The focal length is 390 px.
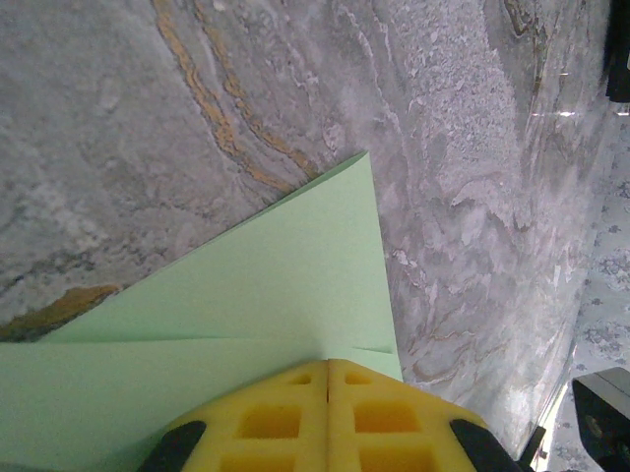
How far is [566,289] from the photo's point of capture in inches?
15.77

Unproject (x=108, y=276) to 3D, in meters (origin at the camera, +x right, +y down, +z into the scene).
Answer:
(-0.030, 0.006, 0.054)

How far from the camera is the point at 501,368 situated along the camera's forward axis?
25.1 cm

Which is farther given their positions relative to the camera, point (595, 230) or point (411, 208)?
point (595, 230)

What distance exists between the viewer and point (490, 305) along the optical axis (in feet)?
0.656

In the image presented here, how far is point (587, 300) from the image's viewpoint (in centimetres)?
59.4

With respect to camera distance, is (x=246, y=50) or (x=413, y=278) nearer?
(x=246, y=50)

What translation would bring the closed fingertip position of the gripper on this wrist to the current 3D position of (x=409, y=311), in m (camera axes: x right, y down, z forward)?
(0.029, -0.010, 0.036)

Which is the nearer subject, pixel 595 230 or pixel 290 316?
pixel 290 316

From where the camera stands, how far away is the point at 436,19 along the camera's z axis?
104 millimetres

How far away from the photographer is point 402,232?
0.114 m

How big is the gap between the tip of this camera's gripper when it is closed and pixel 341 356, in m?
0.008

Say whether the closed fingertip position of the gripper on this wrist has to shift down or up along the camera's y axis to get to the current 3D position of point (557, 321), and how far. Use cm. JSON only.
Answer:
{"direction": "down", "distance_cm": 5.4}

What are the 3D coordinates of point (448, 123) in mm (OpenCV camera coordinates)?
(41, -36, 122)

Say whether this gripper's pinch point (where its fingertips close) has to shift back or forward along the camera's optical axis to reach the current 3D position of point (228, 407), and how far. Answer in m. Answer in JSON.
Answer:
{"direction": "back", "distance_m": 0.025}

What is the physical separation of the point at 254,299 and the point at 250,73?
0.132ft

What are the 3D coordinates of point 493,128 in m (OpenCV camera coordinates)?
(0.069, -0.043, 0.152)

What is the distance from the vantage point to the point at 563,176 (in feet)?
0.897

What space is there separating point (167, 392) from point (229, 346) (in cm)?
1.3

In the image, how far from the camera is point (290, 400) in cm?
7.1

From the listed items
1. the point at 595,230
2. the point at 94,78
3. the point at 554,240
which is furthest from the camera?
the point at 595,230

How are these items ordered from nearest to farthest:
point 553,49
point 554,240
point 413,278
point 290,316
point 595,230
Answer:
1. point 290,316
2. point 413,278
3. point 553,49
4. point 554,240
5. point 595,230

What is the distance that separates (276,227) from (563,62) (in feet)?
0.717

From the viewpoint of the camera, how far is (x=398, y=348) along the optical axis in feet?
0.420

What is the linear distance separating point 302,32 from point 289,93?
1.1 cm

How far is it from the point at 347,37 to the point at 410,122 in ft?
0.109

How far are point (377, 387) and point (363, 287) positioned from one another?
0.030m
